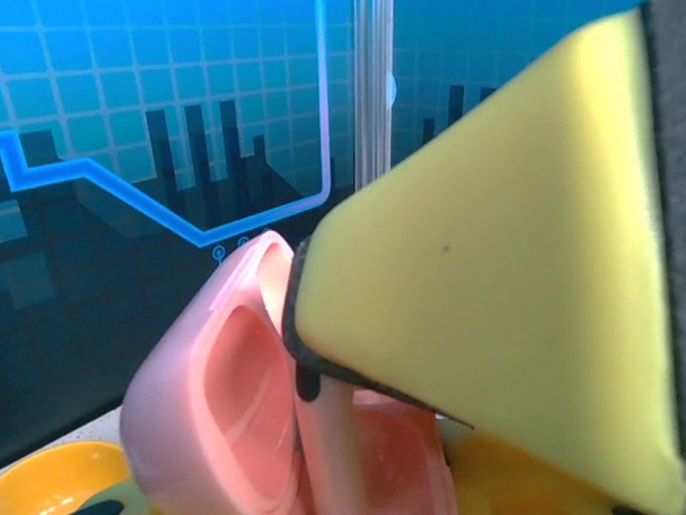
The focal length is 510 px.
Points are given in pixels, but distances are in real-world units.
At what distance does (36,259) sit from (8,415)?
0.492 feet

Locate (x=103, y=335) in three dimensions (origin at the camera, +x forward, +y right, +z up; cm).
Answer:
(52.9, -24.6, -8.0)

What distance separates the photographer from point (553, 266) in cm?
3.4

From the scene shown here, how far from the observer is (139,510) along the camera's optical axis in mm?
61

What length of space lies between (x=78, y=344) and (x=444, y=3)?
1.841 feet

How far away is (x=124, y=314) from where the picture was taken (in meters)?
0.54

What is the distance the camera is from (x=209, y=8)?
52.4 centimetres

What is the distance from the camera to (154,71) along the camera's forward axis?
19.67 inches

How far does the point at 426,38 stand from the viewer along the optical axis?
2.121 ft

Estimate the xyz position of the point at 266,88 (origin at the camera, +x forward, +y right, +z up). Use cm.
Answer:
(59.9, -8.9, 19.7)

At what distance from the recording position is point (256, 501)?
1.99 inches

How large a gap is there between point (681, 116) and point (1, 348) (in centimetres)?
54.5

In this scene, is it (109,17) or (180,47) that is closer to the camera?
(109,17)

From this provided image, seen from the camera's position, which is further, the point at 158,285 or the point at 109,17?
the point at 158,285

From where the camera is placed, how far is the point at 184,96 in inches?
20.82

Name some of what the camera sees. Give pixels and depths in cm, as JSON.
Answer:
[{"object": "open salmon-pink charging case", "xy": [376, 503], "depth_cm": 6.1}]

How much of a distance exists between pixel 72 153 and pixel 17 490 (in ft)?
0.91

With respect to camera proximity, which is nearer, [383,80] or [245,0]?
[245,0]
